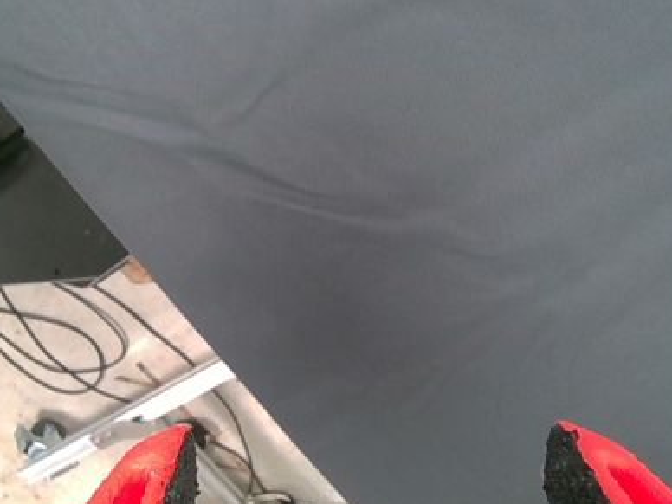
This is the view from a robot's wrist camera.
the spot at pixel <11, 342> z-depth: 139.1 centimetres.
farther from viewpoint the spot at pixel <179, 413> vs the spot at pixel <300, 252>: The spot at pixel <179, 413>.
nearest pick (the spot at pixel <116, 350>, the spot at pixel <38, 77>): The spot at pixel <38, 77>.
